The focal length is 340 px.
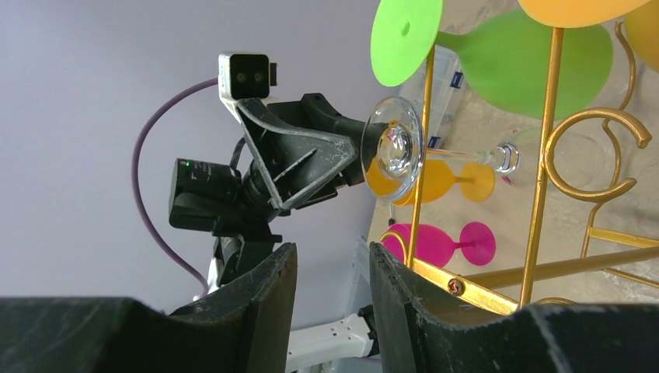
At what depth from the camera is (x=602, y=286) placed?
1.333ft

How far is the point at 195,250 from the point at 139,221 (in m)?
0.13

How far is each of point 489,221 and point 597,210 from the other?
16.0 cm

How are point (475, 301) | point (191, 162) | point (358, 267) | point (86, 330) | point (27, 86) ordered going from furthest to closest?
point (358, 267)
point (27, 86)
point (191, 162)
point (475, 301)
point (86, 330)

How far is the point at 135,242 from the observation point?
0.69 m

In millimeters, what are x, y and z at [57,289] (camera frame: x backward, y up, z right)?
(-669, -197, -558)

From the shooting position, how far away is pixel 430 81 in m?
0.20

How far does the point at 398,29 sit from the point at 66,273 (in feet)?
2.55

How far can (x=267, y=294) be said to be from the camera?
86 millimetres

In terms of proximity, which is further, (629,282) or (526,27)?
(629,282)

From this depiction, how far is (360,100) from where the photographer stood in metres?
0.77

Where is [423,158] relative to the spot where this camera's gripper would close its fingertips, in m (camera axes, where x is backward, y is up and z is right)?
(-0.048, 0.045, 0.053)

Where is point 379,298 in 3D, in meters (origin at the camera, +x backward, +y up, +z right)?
(-0.109, -0.035, 0.014)

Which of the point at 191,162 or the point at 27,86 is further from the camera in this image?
the point at 27,86

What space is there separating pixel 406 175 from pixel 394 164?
1.4cm

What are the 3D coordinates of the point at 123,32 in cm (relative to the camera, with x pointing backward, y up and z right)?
(-55.6, 26.5, -35.3)

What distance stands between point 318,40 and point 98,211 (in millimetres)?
547

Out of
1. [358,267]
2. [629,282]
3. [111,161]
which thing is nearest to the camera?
[629,282]

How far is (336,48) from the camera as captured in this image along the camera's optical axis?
0.70 metres

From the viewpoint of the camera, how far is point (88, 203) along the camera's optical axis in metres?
0.63

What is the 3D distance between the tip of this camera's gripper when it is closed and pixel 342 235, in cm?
76.4

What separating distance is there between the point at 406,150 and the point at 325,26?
0.56 metres

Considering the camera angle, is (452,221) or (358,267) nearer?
(452,221)

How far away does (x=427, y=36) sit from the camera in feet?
0.63

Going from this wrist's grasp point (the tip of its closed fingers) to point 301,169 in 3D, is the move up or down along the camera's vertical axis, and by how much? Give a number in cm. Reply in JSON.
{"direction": "up", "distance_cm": 4.3}

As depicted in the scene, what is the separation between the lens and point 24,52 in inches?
20.47

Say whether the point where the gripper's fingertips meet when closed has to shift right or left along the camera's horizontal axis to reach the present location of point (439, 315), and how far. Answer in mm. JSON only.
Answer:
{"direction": "right", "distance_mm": 23}
